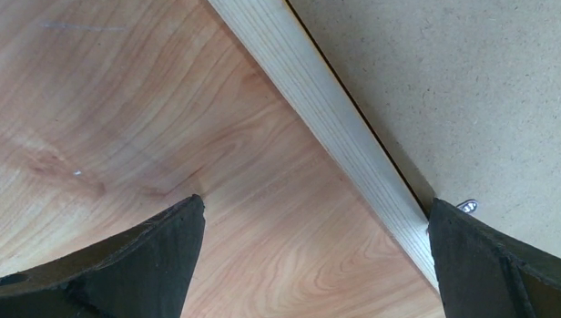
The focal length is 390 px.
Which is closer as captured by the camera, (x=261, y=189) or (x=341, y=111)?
(x=341, y=111)

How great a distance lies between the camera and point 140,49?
0.397 ft

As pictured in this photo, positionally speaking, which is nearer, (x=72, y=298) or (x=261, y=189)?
(x=72, y=298)

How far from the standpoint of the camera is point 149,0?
11.3cm

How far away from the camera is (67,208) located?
15.5cm

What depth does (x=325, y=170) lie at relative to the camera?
15.4cm

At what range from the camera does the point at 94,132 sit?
5.38 inches

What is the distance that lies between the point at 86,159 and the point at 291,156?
0.235ft

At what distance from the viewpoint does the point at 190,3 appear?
114 millimetres

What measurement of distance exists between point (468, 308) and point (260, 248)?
3.70 inches

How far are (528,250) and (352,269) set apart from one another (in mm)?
108

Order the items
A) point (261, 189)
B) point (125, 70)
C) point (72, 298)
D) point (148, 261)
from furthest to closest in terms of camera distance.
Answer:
point (261, 189), point (125, 70), point (148, 261), point (72, 298)

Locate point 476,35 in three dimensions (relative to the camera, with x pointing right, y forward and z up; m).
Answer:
(0.065, 0.125, 0.041)

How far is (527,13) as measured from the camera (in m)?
0.121

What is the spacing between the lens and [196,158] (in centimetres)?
14.6

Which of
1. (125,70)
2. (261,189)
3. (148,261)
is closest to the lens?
(148,261)

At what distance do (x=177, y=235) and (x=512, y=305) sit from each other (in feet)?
0.303

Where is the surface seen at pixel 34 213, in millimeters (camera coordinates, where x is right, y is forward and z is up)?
(-91, 155, -20)

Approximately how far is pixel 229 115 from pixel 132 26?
0.039 meters

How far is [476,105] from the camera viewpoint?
14.0 centimetres

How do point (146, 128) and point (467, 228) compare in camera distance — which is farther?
point (146, 128)

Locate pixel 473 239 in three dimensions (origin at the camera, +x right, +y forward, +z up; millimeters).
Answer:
(52, 102, -22)

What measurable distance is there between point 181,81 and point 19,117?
2.06 inches
